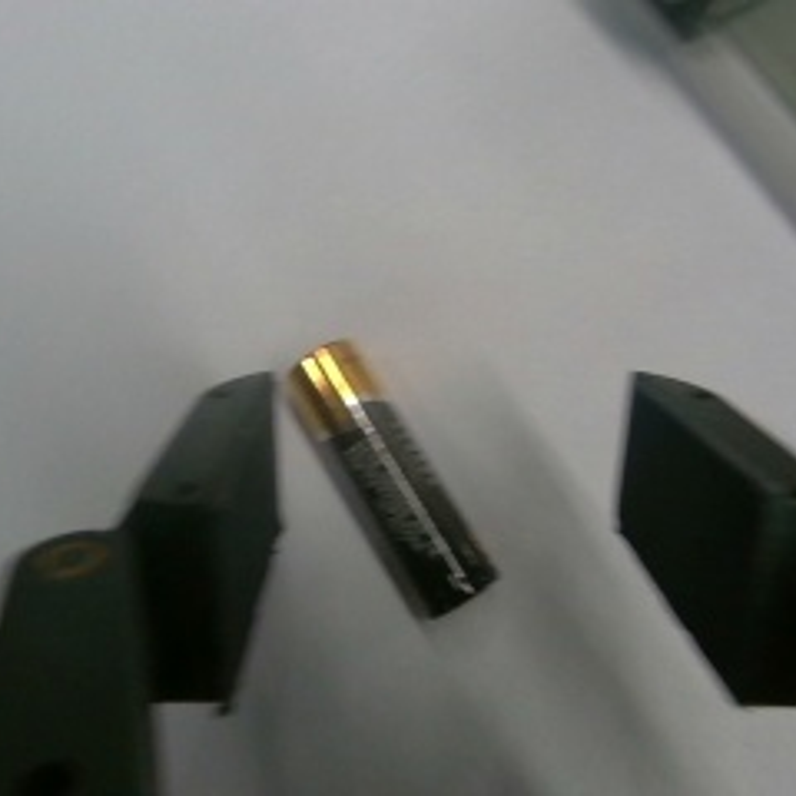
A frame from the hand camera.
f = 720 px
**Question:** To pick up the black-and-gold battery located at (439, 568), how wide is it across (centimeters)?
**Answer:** Around 1.5 centimeters across.

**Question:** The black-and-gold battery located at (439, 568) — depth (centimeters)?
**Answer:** 11.9 centimeters, roughly.

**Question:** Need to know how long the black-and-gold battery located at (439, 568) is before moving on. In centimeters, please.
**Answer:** 5.0 centimeters.

